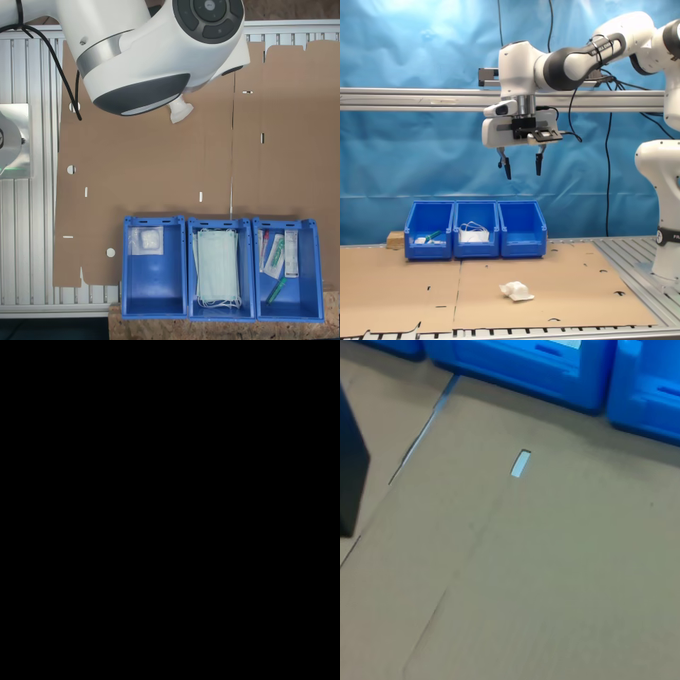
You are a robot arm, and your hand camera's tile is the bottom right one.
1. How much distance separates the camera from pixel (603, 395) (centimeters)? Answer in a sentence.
From the viewpoint of this photo, pixel (603, 395) is 51.8 centimeters away.
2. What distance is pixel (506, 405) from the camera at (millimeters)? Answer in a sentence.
The range from the camera to pixel (506, 405) is 545 millimeters.
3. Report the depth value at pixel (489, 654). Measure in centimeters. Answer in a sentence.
The camera sees pixel (489, 654) at a depth of 42.9 centimeters.
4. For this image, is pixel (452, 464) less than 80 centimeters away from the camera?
Yes.
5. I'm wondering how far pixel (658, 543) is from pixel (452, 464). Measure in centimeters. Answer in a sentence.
Going straight from pixel (452, 464) to pixel (658, 543) covers 16.9 centimeters.
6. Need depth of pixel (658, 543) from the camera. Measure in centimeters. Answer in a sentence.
The estimated depth of pixel (658, 543) from the camera is 47.5 centimeters.
